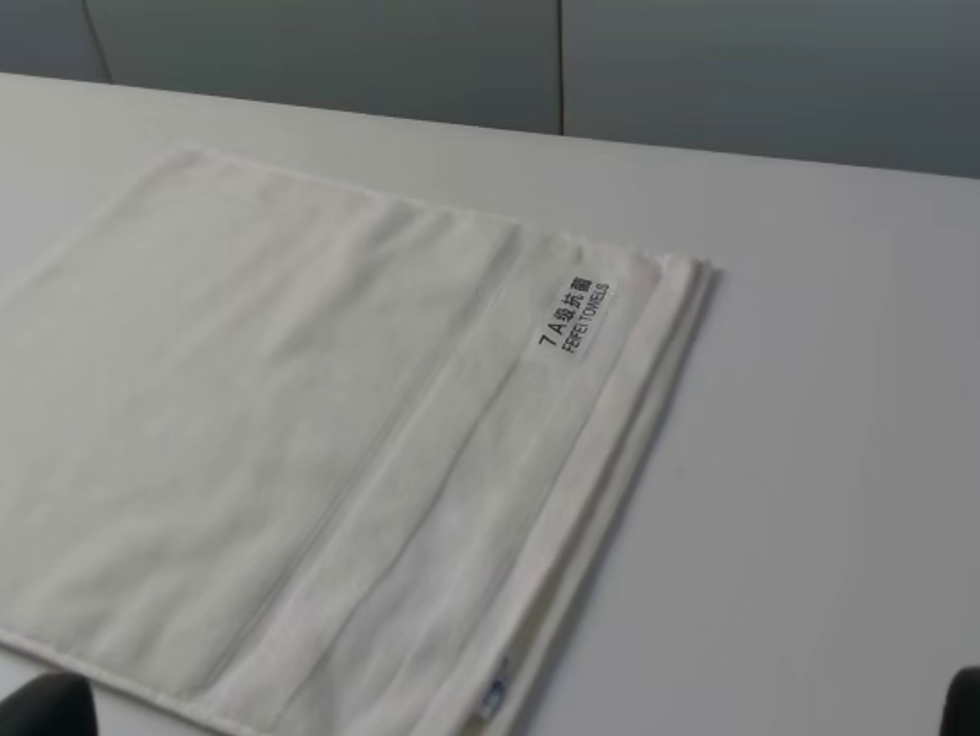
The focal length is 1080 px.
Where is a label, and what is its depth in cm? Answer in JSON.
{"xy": [562, 336], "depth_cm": 51.7}
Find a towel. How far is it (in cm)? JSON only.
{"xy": [279, 461], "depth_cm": 48.0}
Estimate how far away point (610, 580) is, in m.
0.430
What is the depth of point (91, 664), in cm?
42.1
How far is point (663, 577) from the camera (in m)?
0.430
